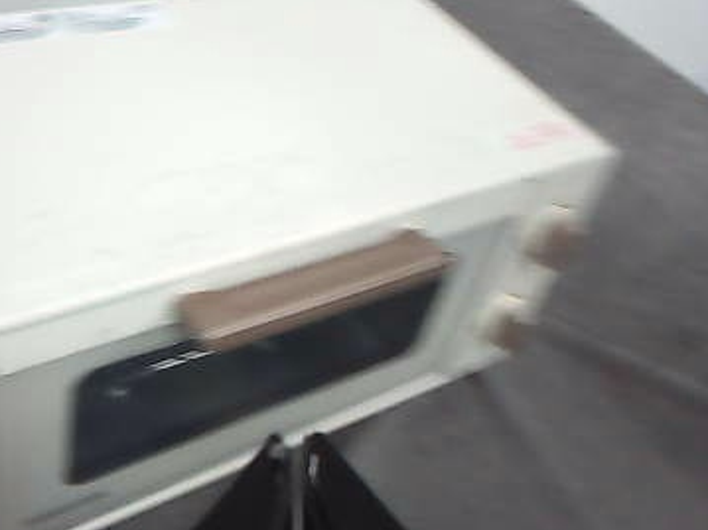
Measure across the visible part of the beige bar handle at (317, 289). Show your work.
True span ~ 2.4 cm
Opposite edges: (310, 264), (325, 316)
Span in pixels = sqrt((325 - 310)**2 + (316 - 264)**2) = 54 px
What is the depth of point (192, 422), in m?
0.449
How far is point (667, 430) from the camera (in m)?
0.639
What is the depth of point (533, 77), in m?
0.983
